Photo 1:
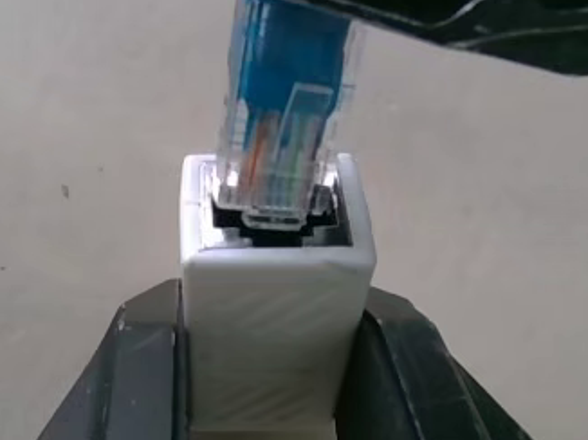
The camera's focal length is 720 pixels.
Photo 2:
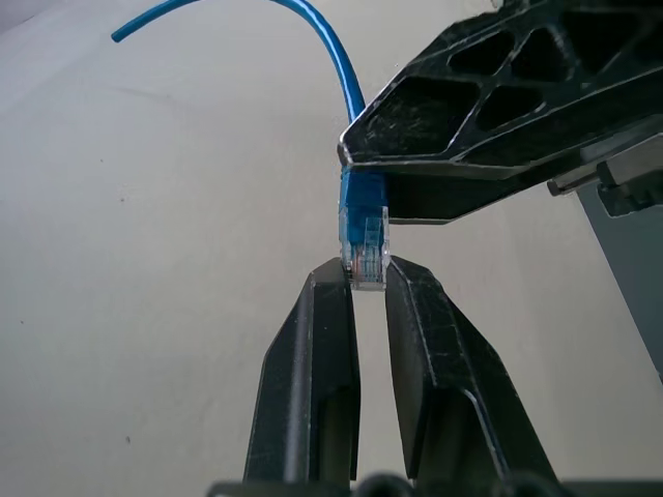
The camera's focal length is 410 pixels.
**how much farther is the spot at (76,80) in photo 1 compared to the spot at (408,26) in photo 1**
Something like 2.3 inches.

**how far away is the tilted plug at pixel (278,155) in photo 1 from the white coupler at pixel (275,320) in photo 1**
Looks like 0.7 inches.

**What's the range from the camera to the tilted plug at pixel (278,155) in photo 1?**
The tilted plug at pixel (278,155) in photo 1 sits about 2.9 inches away.

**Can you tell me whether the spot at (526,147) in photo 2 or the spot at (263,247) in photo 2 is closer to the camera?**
The spot at (526,147) in photo 2, I think.

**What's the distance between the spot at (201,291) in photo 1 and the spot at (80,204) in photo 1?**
Around 1.7 inches, point to point.

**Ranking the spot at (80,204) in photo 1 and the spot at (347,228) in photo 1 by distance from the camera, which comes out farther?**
The spot at (80,204) in photo 1 is more distant.

